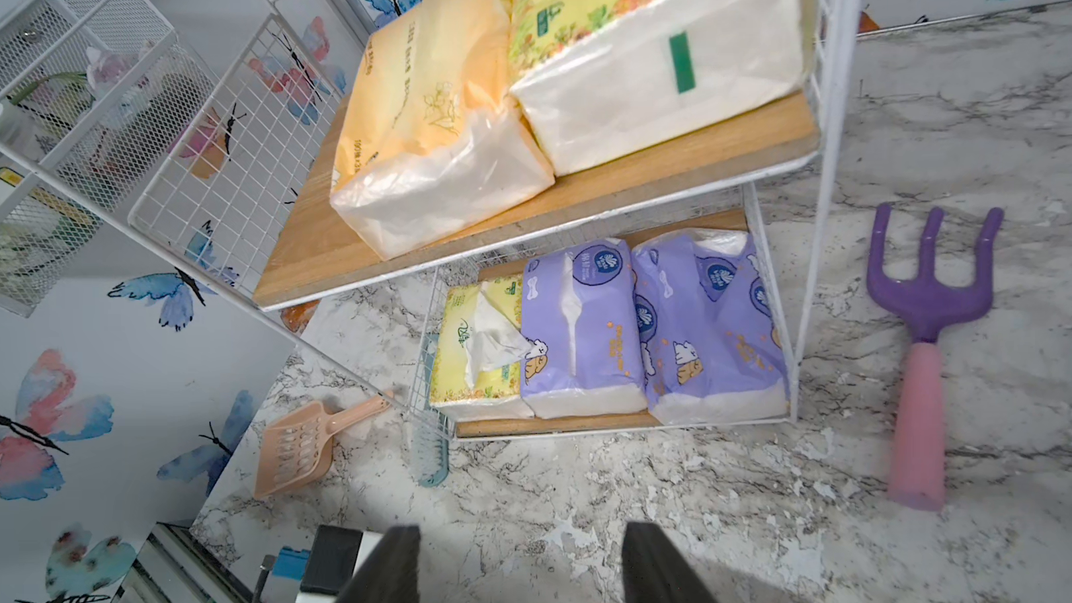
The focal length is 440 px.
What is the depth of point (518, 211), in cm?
19.5
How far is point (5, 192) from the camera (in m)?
0.34
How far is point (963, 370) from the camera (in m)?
0.30
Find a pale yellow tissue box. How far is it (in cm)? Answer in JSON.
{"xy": [494, 401], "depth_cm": 38.2}
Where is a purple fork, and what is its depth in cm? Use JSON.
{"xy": [931, 305], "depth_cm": 31.9}
